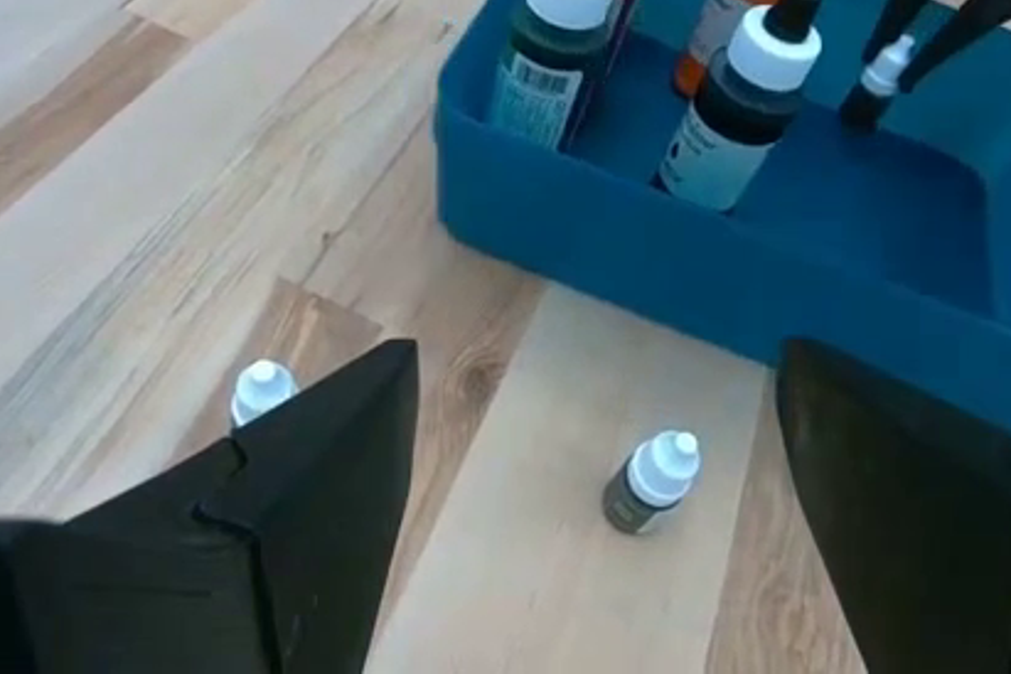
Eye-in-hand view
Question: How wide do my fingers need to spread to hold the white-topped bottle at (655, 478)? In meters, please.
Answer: roughly 0.019 m

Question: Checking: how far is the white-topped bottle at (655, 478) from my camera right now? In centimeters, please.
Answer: roughly 22.7 cm

